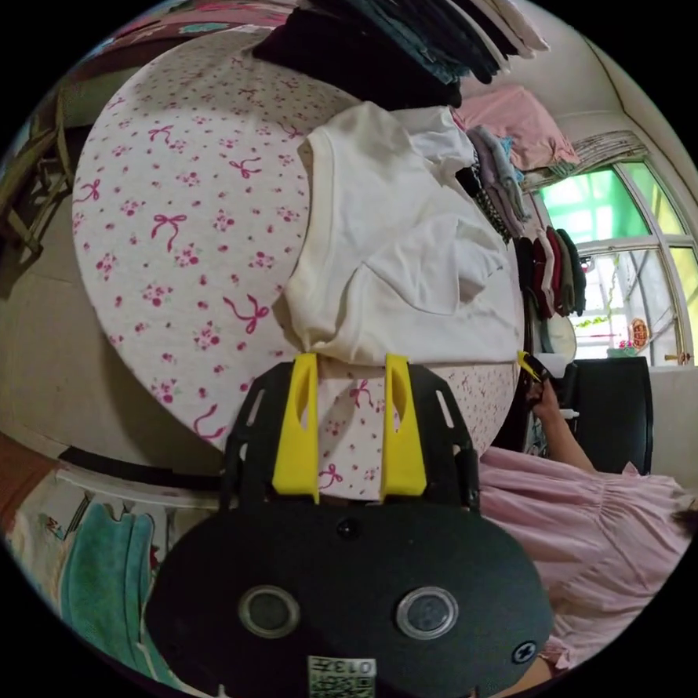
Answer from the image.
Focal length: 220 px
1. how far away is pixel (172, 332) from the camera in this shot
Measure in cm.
12.6cm
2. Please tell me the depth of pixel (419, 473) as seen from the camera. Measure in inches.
2.5in
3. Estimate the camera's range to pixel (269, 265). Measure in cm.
17.2cm
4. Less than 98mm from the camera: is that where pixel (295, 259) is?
no
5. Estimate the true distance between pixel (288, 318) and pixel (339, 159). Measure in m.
0.226m
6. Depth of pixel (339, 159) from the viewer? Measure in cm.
22.4cm
